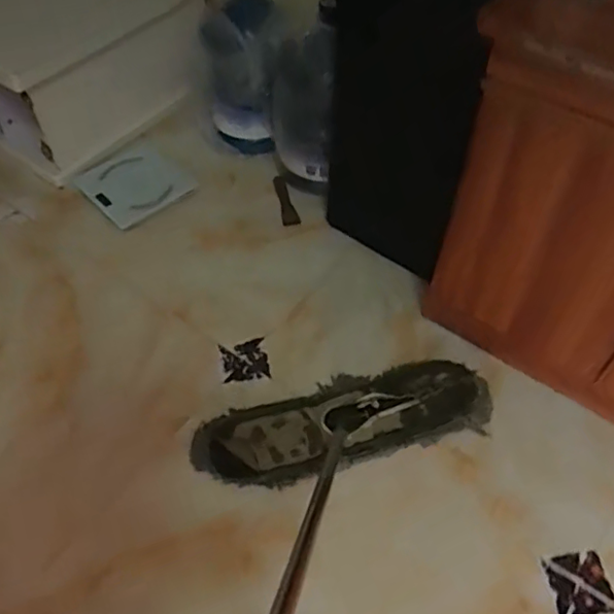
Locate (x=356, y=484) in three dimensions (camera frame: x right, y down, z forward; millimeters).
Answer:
(98, 349, 1227)

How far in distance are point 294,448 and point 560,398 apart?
57.5 cm

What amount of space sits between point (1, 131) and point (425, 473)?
1498 mm

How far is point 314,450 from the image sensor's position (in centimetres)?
123.7

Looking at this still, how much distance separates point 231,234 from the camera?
1617 mm

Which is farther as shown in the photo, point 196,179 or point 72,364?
point 196,179

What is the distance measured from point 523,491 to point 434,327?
0.426 meters

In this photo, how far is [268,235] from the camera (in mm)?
1635

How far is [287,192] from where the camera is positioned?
1689mm

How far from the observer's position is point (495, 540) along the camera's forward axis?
1170 millimetres

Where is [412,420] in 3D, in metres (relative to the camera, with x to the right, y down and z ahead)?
(0.215, 0.232, 1.275)

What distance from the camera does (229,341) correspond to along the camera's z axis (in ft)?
4.671

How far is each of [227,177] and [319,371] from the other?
0.666 meters

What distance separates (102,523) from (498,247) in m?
0.949

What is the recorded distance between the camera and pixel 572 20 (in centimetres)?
92.3

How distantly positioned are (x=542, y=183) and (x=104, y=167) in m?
1.179

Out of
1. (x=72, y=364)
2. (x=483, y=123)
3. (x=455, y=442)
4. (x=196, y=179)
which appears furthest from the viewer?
(x=196, y=179)

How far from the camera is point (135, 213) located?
1.620 metres

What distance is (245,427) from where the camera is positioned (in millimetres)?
1261

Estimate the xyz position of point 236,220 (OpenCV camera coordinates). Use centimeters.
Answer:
(-18.7, -22.8, 165.8)

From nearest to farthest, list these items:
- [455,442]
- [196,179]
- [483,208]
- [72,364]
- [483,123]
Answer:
[483,123] < [483,208] < [455,442] < [72,364] < [196,179]

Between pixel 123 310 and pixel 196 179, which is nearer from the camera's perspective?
pixel 123 310

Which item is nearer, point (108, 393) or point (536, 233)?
point (536, 233)
